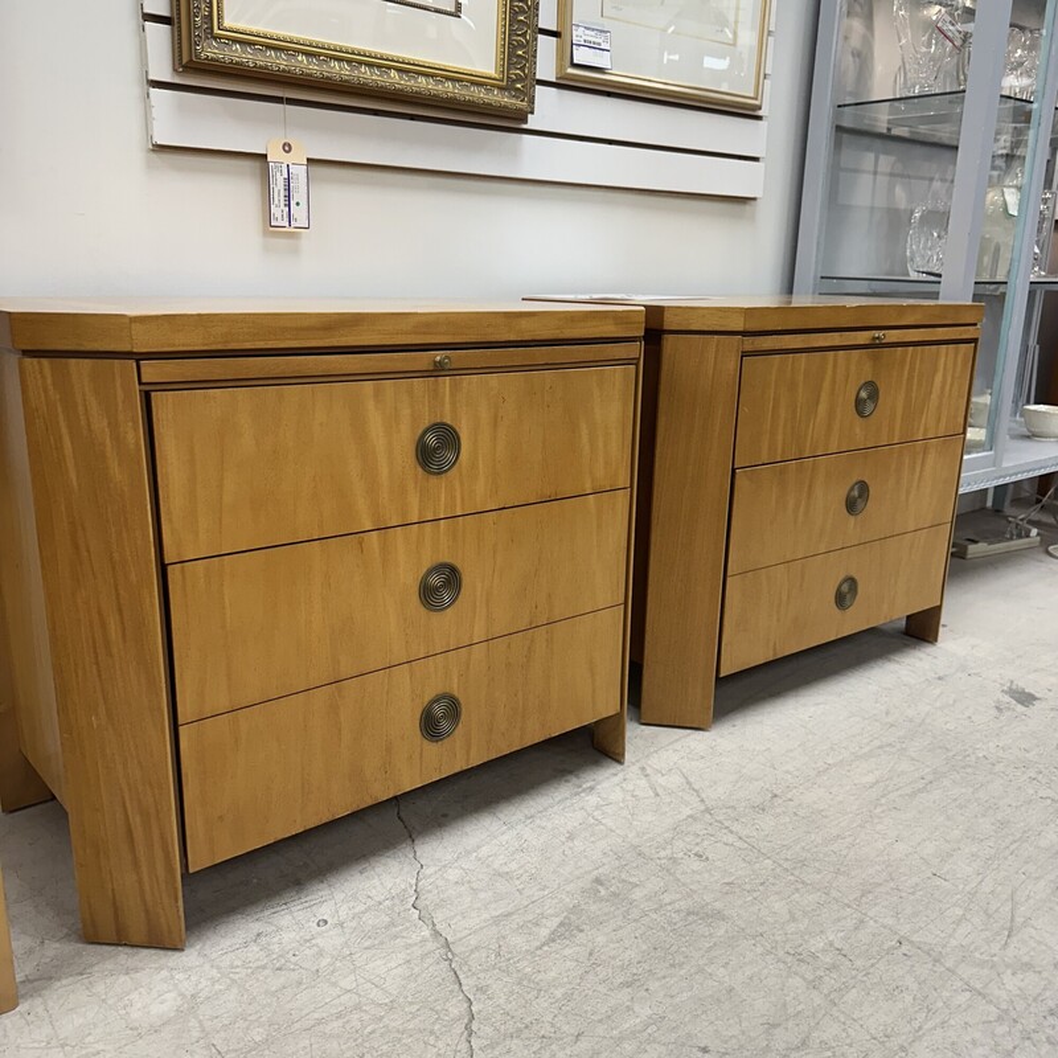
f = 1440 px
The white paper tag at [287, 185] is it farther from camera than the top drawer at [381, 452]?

yes

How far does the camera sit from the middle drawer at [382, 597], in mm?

Depth: 1687 mm.

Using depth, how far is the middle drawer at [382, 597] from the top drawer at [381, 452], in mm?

I'd say 171 mm.

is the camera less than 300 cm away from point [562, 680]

yes

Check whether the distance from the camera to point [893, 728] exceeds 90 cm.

yes

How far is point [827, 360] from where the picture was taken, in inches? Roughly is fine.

Roughly 82 in from the viewpoint.

